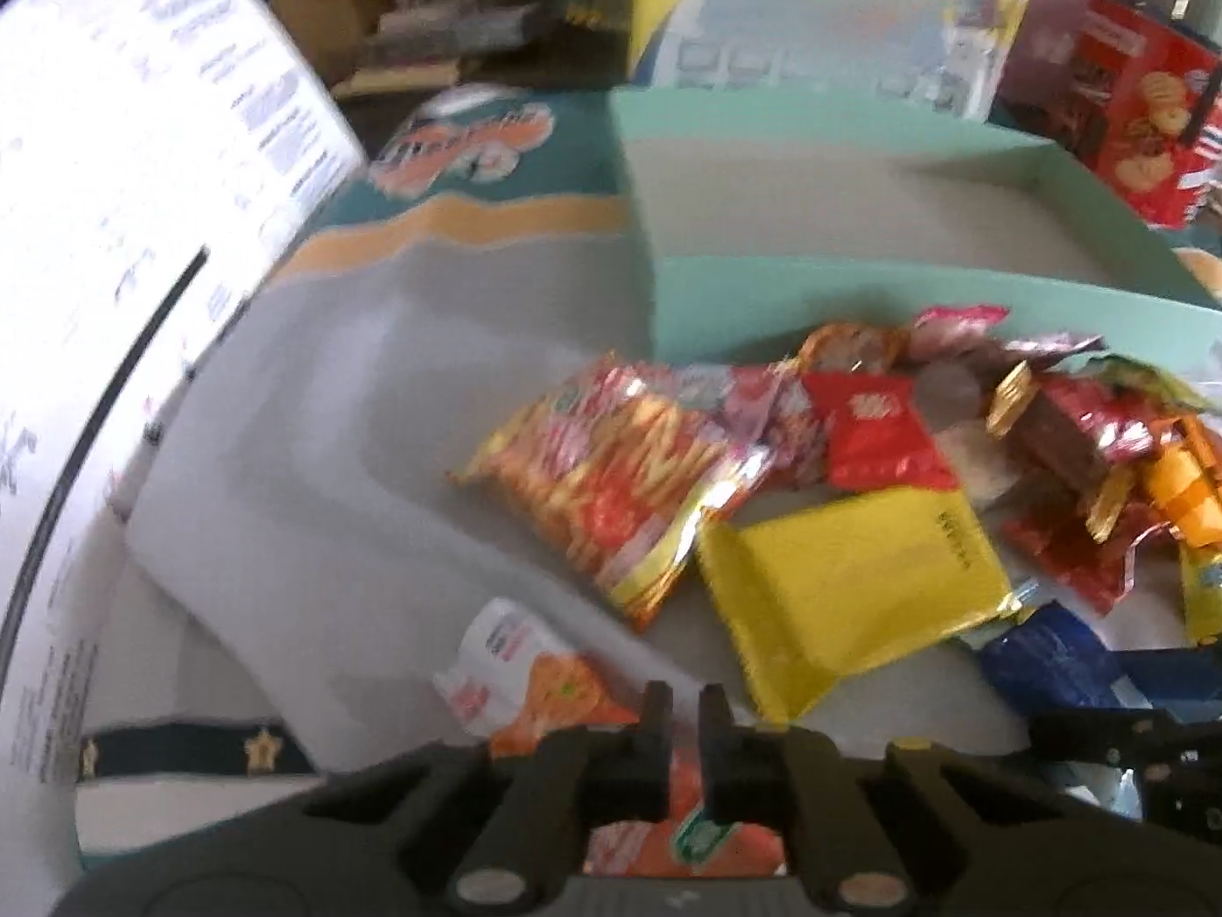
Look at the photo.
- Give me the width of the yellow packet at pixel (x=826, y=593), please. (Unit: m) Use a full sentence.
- For the yellow packet at pixel (x=826, y=593), the width is 0.058 m.
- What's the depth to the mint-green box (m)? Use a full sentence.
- From where the picture was taken, the mint-green box is about 0.381 m away.
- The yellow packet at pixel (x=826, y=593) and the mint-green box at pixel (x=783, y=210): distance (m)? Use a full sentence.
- The yellow packet at pixel (x=826, y=593) and the mint-green box at pixel (x=783, y=210) are 0.286 m apart.
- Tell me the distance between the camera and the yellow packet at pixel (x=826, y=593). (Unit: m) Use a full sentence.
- The yellow packet at pixel (x=826, y=593) appears at a camera distance of 0.213 m.
